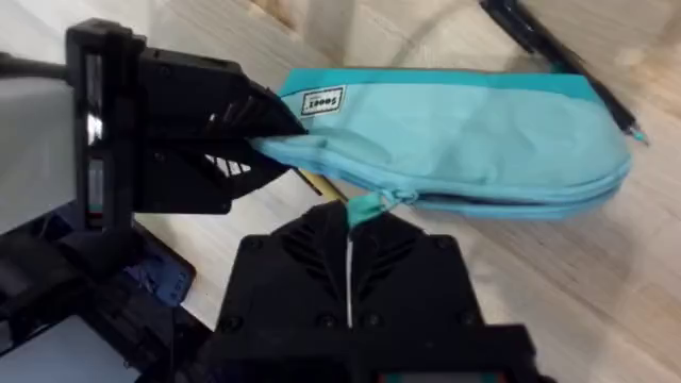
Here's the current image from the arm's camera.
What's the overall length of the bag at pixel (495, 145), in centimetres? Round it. 20 centimetres
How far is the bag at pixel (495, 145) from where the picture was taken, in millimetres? 207 millimetres
